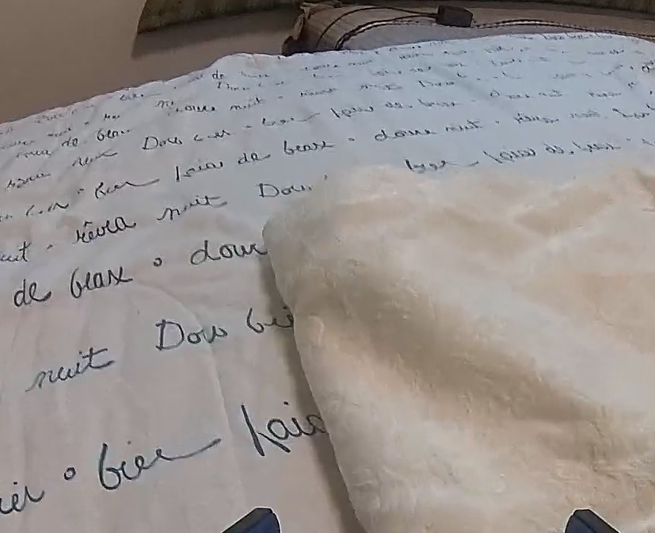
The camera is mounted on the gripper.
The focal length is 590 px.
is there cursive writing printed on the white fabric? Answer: yes, there is
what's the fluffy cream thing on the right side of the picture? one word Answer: blanket
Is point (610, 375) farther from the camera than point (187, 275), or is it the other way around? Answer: point (187, 275)
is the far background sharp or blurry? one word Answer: blurry
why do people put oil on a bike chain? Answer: it cuts down friction and helps keep the chain from rusting.
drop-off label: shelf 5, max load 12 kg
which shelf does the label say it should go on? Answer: shelf 5
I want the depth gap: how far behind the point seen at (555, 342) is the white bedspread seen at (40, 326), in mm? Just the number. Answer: 84
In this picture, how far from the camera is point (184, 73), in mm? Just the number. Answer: 1406
